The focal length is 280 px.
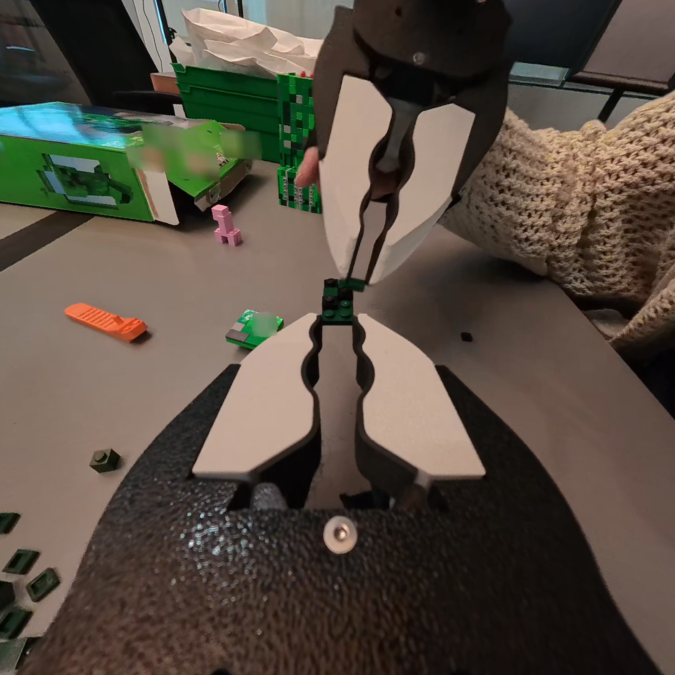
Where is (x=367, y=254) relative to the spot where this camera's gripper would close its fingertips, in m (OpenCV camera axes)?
(0.037, -0.095, 0.208)

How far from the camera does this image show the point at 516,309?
28.9cm

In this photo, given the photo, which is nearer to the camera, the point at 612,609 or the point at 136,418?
the point at 612,609

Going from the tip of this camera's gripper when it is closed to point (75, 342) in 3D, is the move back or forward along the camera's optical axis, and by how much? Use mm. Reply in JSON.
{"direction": "forward", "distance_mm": 67}

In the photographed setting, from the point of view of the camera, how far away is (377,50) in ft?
0.42

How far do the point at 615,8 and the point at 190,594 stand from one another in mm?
1295

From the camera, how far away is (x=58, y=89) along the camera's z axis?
2565 millimetres

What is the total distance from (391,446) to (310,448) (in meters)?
0.02

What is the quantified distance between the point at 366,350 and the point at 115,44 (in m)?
1.62

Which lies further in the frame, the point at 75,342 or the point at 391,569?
the point at 75,342

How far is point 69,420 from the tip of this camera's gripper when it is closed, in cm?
17.2

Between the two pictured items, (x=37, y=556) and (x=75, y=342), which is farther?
(x=75, y=342)

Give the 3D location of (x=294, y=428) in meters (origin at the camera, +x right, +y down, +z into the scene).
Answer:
(-0.011, 0.023, 0.073)

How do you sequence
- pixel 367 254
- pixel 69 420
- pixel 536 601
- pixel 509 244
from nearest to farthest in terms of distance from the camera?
pixel 536 601
pixel 69 420
pixel 509 244
pixel 367 254

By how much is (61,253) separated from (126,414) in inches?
9.13

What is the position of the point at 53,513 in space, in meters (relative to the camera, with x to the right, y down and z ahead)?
(-0.136, 0.085, 0.136)

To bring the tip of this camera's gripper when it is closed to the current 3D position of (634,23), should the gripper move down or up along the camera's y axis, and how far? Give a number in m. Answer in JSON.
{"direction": "up", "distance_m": 0.756}

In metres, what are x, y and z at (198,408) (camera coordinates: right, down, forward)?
(-0.038, 0.020, 0.079)

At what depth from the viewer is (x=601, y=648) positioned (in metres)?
0.04

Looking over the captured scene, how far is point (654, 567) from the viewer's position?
14.2 cm

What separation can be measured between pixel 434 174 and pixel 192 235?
0.31m

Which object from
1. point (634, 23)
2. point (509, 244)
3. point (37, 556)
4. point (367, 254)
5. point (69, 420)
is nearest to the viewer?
point (37, 556)

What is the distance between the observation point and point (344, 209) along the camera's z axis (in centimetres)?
13.1

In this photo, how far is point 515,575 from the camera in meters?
0.04

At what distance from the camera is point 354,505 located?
0.494 ft

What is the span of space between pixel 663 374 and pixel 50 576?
1.362 feet

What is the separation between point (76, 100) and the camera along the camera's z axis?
2611 mm
